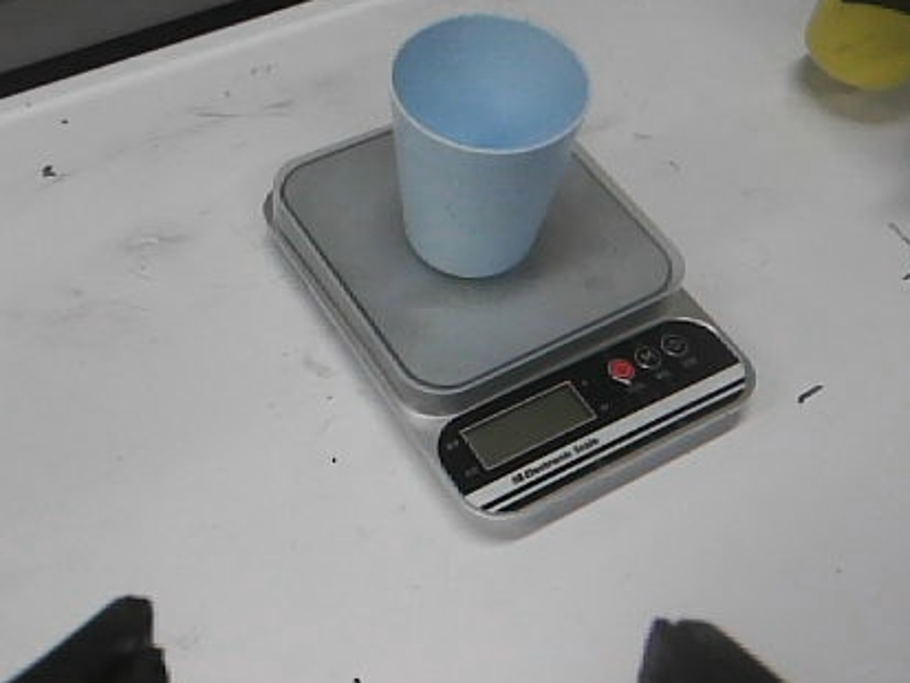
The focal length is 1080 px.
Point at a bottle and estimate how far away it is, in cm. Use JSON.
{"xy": [871, 45], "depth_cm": 54.4}
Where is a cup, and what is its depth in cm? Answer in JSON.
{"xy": [490, 87], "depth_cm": 43.2}
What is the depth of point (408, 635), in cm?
40.8
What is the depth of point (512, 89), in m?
0.43
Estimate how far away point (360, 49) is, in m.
0.60
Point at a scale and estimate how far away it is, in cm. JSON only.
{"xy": [543, 384], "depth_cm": 45.0}
